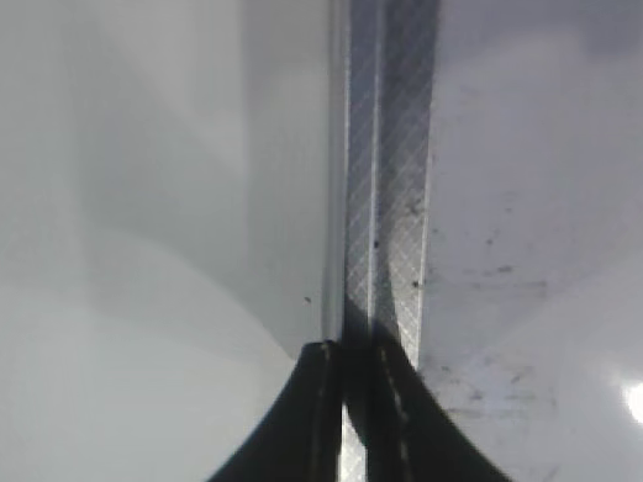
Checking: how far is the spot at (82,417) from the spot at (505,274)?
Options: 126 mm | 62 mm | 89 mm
89 mm
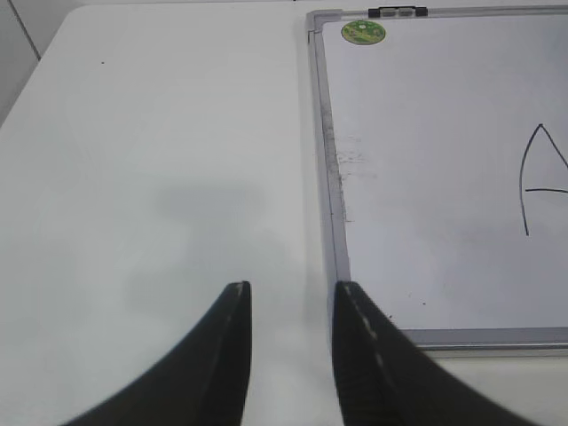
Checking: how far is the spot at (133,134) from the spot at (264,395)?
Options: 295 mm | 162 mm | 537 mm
295 mm
